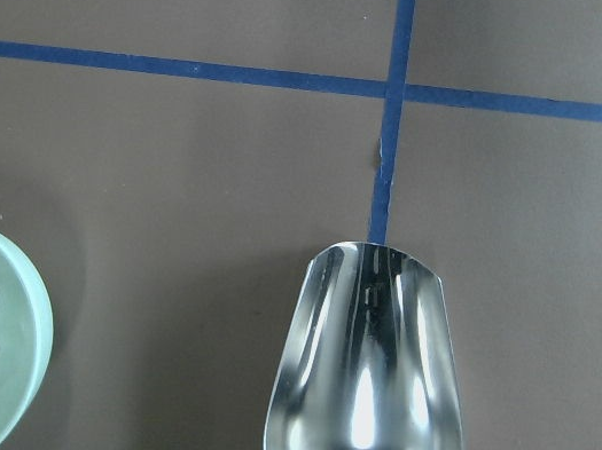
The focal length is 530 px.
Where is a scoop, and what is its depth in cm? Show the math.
Pixel: (366, 381)
Edges: (284, 346), (451, 346)
Apparent size = 451 − 284 = 167 px
Physical size ≈ 9.0 cm
Distance = focal length × physical size ÷ apparent size = 530 × 9.0 ÷ 167 = 28.6 cm
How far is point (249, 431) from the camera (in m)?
0.306
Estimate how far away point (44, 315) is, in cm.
30.4
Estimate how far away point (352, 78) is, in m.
0.312
